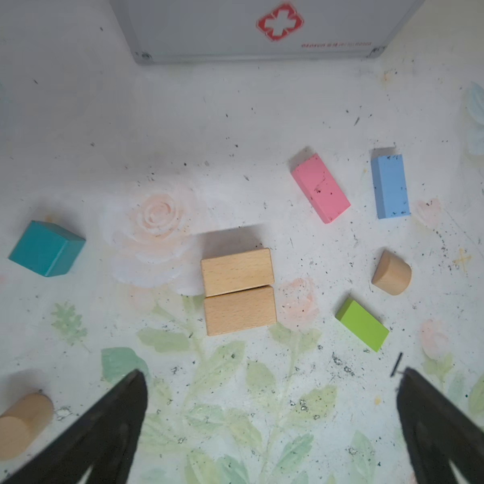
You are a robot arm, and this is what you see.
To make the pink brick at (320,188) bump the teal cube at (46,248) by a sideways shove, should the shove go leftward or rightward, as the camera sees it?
Leftward.

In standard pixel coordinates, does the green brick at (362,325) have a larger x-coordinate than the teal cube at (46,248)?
Yes.

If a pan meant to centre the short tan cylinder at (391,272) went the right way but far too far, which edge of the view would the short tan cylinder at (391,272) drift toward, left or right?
Left.

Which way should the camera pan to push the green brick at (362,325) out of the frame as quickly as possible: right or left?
Left.

